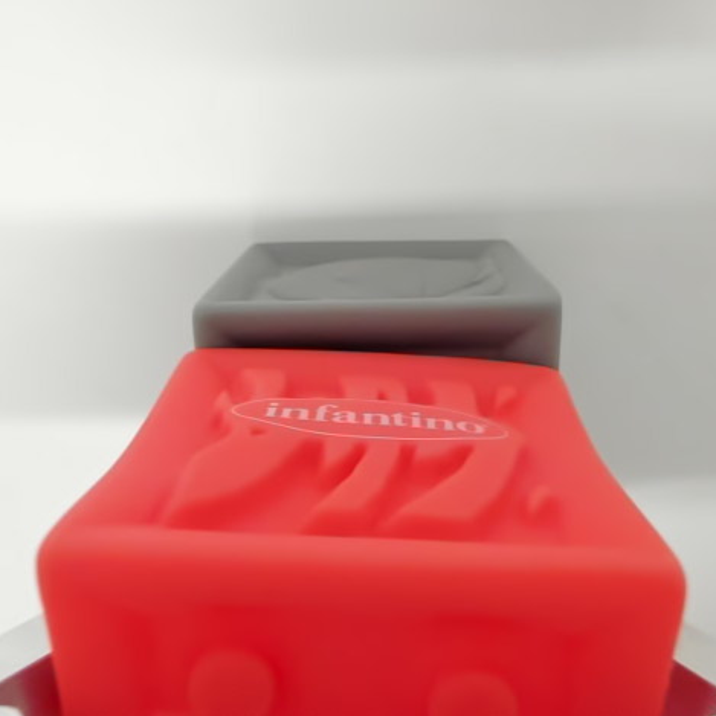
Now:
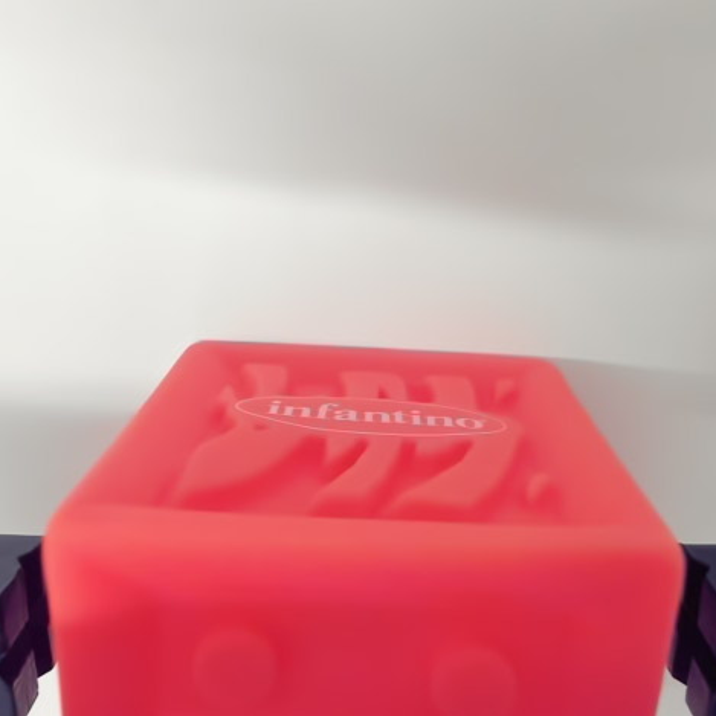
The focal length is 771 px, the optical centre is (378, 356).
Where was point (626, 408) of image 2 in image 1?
out of view
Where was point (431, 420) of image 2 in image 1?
moved
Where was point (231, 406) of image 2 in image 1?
moved
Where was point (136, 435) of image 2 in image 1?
moved
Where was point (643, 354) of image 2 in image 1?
out of view
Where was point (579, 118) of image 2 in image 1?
out of view
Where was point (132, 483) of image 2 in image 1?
moved
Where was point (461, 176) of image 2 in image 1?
out of view
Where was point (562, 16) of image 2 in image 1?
out of view
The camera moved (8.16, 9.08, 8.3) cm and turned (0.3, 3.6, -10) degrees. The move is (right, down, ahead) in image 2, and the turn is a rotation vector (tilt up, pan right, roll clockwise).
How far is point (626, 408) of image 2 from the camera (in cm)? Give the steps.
In image 1: out of view, so can't triangulate
Estimated depth ≈ 11.4 cm
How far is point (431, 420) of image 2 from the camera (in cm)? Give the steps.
In image 1: it moved, so can't triangulate
Estimated depth ≈ 9.2 cm
